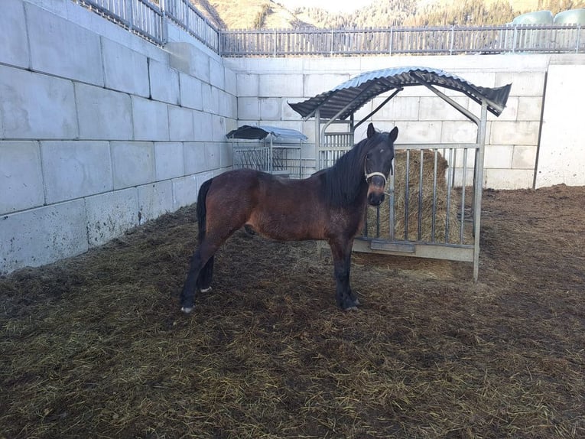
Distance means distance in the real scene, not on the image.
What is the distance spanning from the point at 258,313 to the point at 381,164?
1.73m

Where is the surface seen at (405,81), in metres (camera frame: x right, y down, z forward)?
(1.50, -1.83, 4.85)

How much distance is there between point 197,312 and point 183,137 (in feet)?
17.5

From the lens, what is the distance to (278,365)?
254cm

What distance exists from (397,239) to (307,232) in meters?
1.71

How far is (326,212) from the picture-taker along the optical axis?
3505 millimetres

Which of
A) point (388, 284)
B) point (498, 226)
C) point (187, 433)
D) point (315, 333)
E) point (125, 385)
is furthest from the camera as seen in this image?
point (498, 226)

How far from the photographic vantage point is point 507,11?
15966 millimetres

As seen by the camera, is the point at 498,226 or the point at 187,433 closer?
the point at 187,433

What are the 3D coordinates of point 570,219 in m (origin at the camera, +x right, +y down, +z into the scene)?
(5.51, 0.01, 7.24)

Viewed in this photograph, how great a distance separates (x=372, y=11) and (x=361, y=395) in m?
31.5

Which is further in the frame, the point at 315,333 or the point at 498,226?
the point at 498,226

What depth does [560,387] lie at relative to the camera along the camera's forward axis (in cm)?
235

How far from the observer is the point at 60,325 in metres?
3.04

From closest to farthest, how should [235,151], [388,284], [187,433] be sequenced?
1. [187,433]
2. [388,284]
3. [235,151]

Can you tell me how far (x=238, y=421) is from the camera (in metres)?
2.03

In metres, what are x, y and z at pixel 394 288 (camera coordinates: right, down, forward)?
(1.12, 0.76, 4.01)

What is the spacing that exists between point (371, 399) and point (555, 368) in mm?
1399

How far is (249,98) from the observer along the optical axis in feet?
36.4

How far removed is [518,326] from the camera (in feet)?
10.5

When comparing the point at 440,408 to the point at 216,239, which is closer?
the point at 440,408

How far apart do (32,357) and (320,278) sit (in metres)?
2.78

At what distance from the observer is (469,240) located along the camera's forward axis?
5134 millimetres
